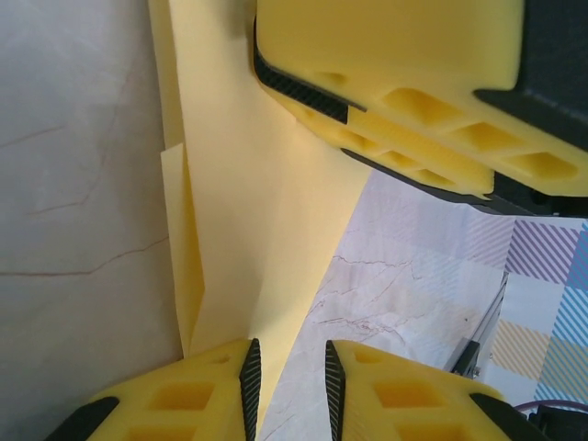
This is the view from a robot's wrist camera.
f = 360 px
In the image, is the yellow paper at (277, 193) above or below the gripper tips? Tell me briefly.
In the image, the yellow paper at (277, 193) is above the gripper tips.

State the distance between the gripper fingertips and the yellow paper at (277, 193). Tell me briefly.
Distance from the claw tips to the yellow paper at (277, 193) is estimated at 1.7 in.

